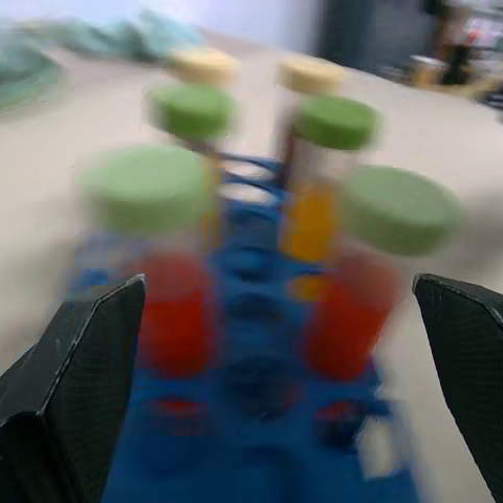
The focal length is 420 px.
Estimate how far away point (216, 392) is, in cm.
14.6
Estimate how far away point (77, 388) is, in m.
0.064
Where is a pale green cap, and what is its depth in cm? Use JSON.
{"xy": [399, 212], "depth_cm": 11.5}
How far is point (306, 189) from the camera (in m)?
0.192
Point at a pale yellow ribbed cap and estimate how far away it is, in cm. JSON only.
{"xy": [303, 73], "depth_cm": 22.4}
